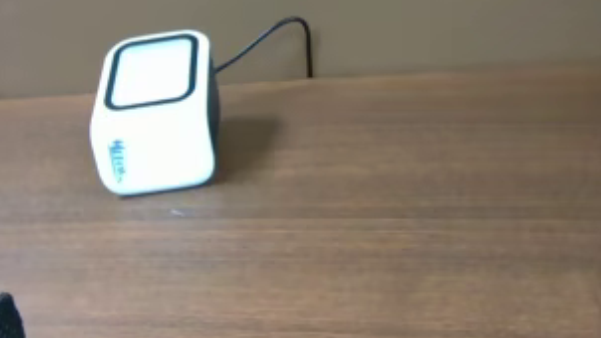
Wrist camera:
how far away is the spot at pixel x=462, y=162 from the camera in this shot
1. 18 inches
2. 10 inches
1.
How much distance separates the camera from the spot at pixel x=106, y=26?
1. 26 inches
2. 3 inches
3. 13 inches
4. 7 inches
1.
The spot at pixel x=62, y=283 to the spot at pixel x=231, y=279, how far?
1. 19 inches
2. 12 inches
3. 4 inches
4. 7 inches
3.
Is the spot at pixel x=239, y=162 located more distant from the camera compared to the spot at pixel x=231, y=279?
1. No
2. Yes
2.
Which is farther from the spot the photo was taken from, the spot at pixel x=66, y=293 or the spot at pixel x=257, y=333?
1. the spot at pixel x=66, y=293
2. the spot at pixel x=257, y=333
1.
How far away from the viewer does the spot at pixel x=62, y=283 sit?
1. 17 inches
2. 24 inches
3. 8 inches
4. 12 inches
1.
